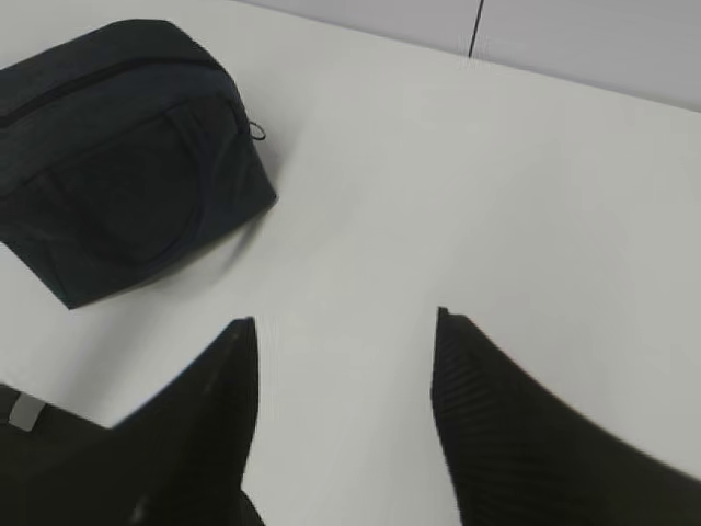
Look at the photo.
Query: Find the depth of the lunch bag seen at (122, 153). I need it in cm. Round it.
Result: around 41 cm
Query: does the spot at pixel (599, 228) exceed 34 cm in distance from the camera
Result: yes
Query: From the camera's point of view, is the spot at pixel (588, 310) more than 100 cm away?
Result: no
Query: What's the z-distance of the spot at pixel (592, 173) from the camera (cm)? Round it.
Result: around 60 cm
Query: I'm wondering how far the spot at pixel (590, 104) is from the spot at pixel (604, 218). I need it in cm. Round it.
Result: around 17 cm
